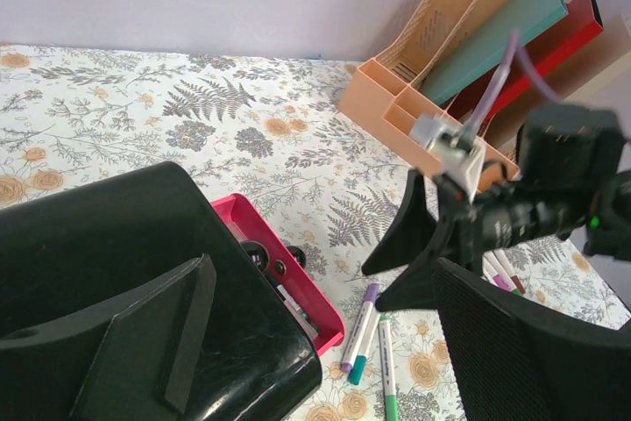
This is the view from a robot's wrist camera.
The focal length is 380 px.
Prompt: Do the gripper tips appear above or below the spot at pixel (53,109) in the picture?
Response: In the picture, the gripper tips are below the spot at pixel (53,109).

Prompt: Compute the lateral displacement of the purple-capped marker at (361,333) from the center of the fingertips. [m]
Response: About 0.04 m right.

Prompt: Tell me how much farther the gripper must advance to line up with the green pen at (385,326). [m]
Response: It's 0.11 m.

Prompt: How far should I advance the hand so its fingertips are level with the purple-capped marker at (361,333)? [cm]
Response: Around 10 cm forward.

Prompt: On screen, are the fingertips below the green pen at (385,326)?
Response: No.

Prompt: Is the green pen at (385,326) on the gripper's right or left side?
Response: Pretty sure it's right.

